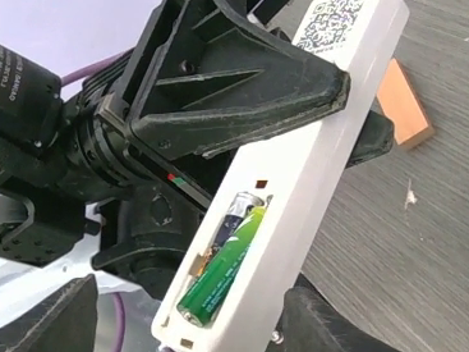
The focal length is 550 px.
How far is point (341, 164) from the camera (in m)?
0.18
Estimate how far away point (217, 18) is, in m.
0.23
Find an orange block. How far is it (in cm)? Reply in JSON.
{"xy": [396, 97], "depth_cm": 42.5}
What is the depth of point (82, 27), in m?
0.62
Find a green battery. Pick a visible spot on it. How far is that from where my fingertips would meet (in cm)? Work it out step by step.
Where the fingertips would meet: pixel (187, 297), depth ≈ 14.9 cm
Green battery: pixel (201, 302), depth ≈ 16.9 cm
Forward = object depth - fingertip depth = 16.9 - 14.9 = 2.0 cm
Right of the fingertips ≈ 0.4 cm
Down from the fingertips ≈ 0.4 cm
Straight-line distance = sqrt(forward^2 + right^2 + down^2) = sqrt(2.0^2 + 0.4^2 + 0.4^2) = 2.1 cm
